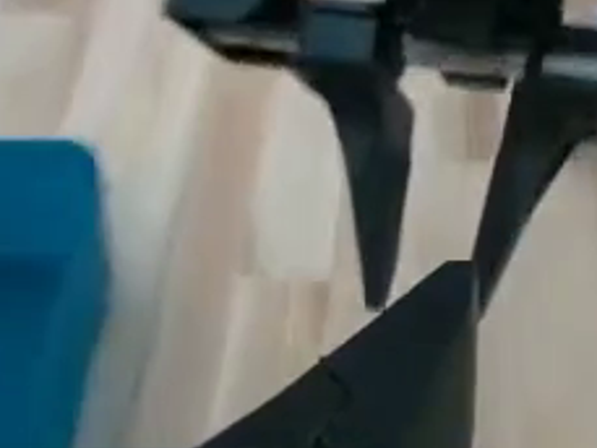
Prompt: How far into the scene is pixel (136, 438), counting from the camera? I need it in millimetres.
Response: 375

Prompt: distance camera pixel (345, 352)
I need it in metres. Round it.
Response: 0.08

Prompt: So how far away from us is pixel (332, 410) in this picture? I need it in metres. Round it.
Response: 0.07

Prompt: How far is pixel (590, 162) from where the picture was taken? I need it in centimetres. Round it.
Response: 45

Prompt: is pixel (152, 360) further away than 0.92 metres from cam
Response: No

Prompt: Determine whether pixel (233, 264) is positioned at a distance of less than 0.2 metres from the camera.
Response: No

